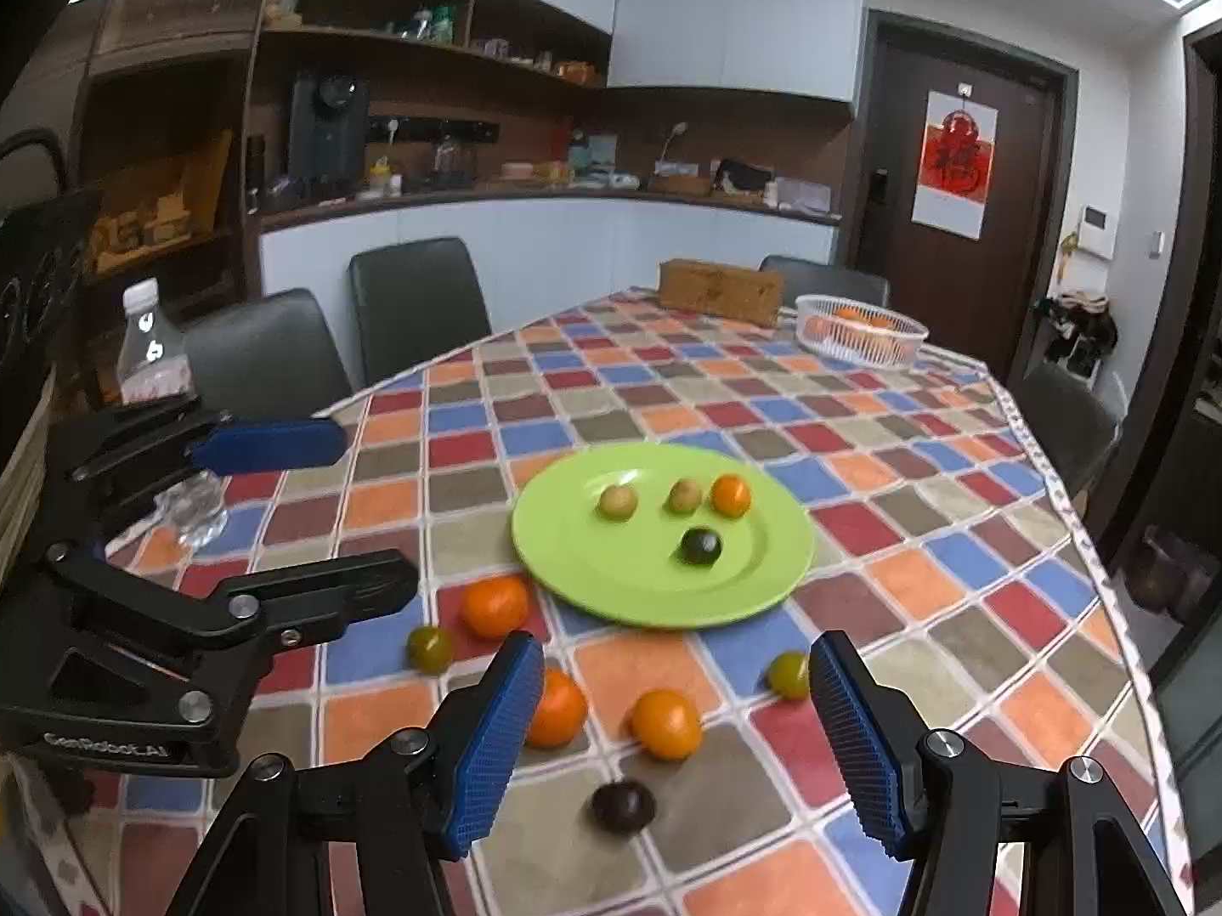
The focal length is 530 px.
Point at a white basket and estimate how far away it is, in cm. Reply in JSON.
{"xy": [892, 339], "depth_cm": 82.1}
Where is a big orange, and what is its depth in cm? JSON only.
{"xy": [562, 707], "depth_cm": 22.7}
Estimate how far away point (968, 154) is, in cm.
169.8
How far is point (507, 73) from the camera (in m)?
1.39
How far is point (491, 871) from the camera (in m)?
0.17
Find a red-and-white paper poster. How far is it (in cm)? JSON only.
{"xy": [958, 128], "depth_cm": 165.3}
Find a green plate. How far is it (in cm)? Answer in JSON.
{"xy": [624, 573], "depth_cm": 34.6}
